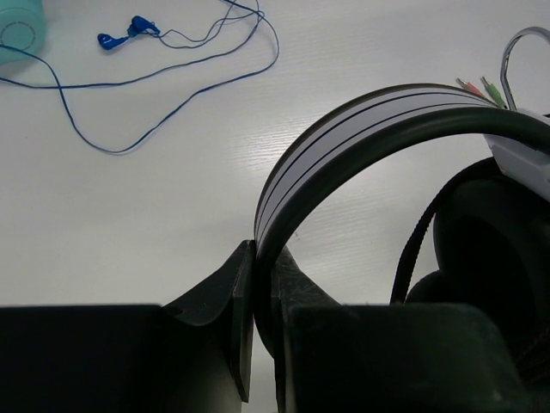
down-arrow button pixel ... not in frame
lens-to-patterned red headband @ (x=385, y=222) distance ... not in frame
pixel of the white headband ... (x=344, y=138)
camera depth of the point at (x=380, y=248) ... 40.9 cm
